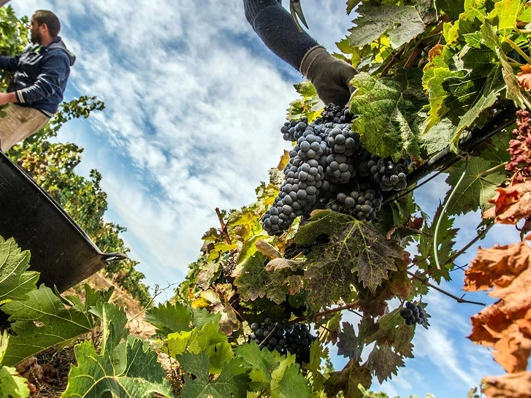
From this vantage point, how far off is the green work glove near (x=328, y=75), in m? 0.79
